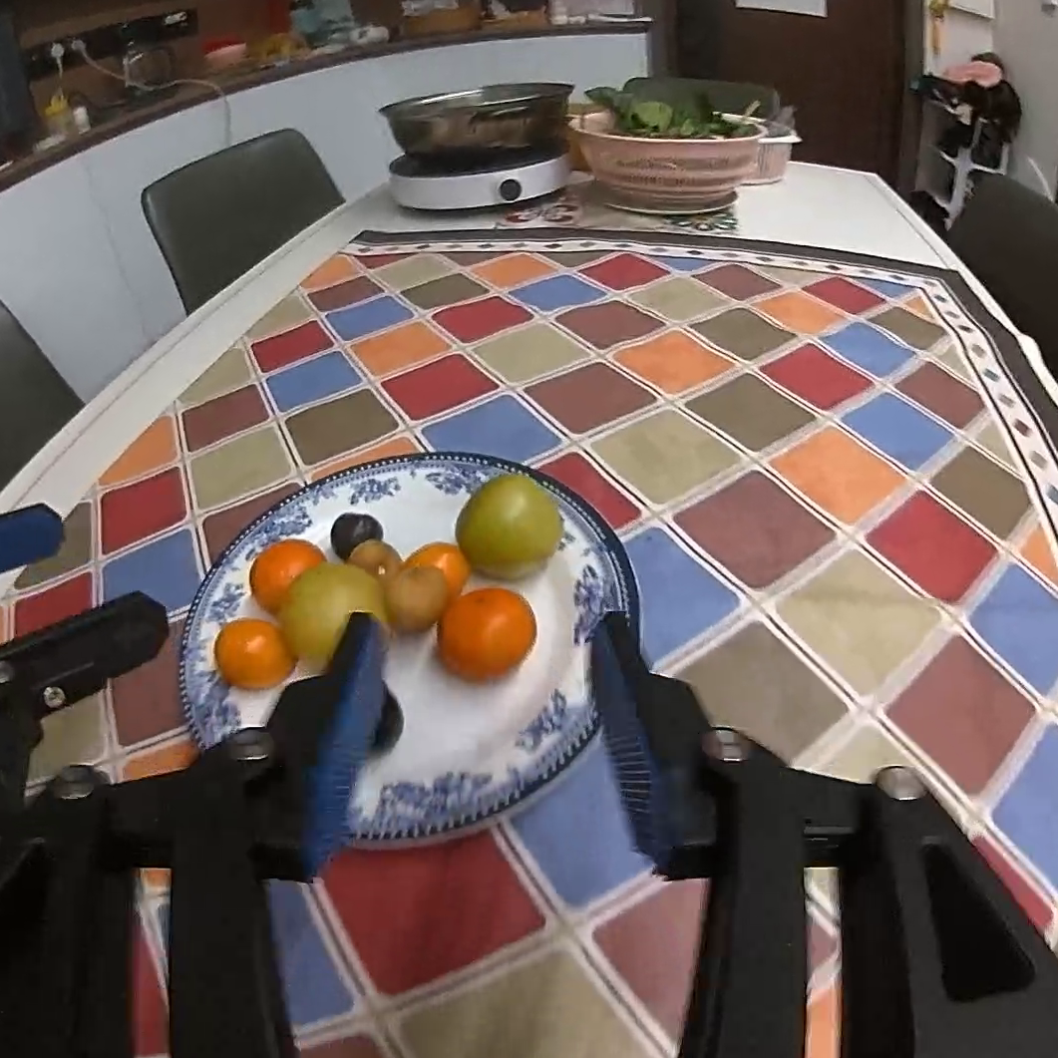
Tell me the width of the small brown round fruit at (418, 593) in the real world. Around 0.026 m
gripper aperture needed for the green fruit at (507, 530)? Around 0.047 m
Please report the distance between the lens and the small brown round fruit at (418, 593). Around 0.246 m
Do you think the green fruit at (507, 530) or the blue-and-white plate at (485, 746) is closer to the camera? The blue-and-white plate
